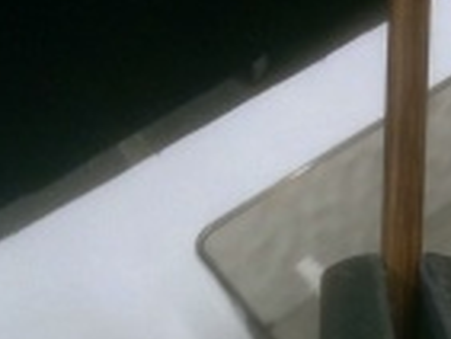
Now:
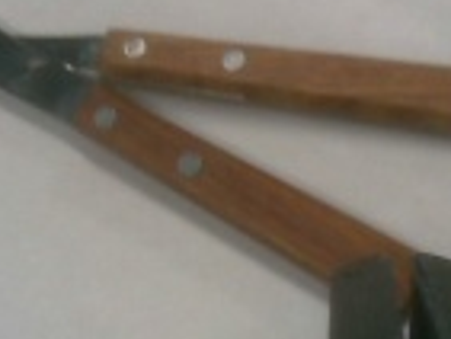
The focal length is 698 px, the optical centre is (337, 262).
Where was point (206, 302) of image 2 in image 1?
out of view
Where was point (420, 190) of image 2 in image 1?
out of view
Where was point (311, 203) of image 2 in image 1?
out of view
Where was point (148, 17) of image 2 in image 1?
out of view
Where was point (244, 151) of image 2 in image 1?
out of view
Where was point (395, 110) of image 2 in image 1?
out of view
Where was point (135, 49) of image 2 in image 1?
out of view
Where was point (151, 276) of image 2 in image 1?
out of view
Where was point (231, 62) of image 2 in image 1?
out of view
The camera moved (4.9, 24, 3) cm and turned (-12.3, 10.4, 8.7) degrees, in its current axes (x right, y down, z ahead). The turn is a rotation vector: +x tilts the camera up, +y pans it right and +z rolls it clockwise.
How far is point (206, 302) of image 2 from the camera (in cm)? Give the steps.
In image 1: out of view, so can't triangulate
Depth ≈ 16.3 cm
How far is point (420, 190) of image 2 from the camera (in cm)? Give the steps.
In image 1: out of view, so can't triangulate
Depth ≈ 16.8 cm
